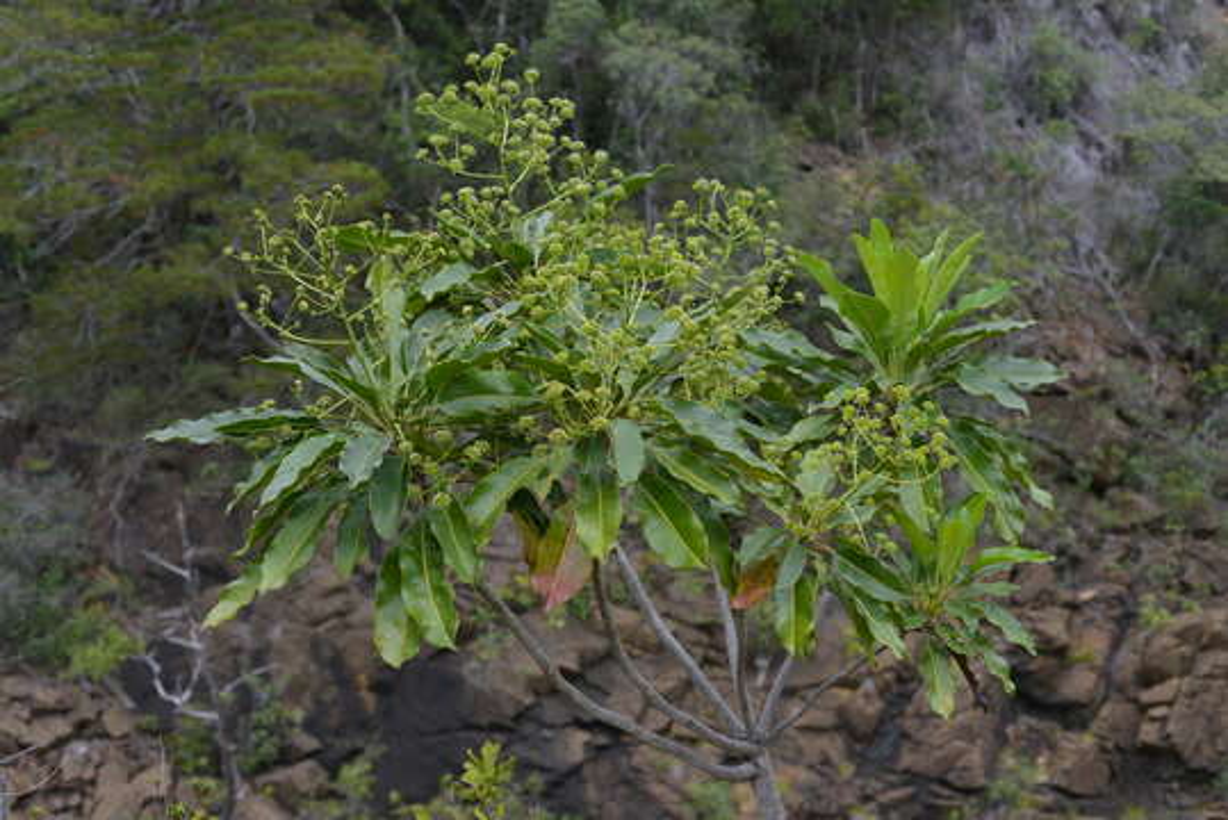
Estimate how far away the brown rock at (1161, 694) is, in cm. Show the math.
Edge pixels: (1137, 700), (1181, 684)
Physical size ≈ 27.6 cm
Size in the image = √((1181 - 1137)² + (700 - 684)²) = 47 px
Focal length ≈ 930 px
Distance from the camera = focal length × physical size / size in the image = 930 × 27.6 / 47 = 546.1 cm
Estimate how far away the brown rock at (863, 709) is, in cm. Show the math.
Edge pixels: (864, 680), (864, 739)
Physical size ≈ 35.1 cm
Size in the image = 739 - 680 = 59 px
Distance from the camera = focal length × physical size / size in the image = 930 × 35.1 / 59 = 553.3 cm
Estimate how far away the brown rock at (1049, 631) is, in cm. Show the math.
Edge pixels: (1022, 619), (1070, 619)
Physical size ≈ 29.8 cm
Size in the image = 1070 - 1022 = 48 px
Distance from the camera = focal length × physical size / size in the image = 930 × 29.8 / 48 = 577.4 cm
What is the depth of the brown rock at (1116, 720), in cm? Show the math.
Edge pixels: (1117, 697), (1117, 748)
Physical size ≈ 30.2 cm
Size in the image = 748 - 697 = 51 px
Distance from the camera = focal length × physical size / size in the image = 930 × 30.2 / 51 = 550.7 cm
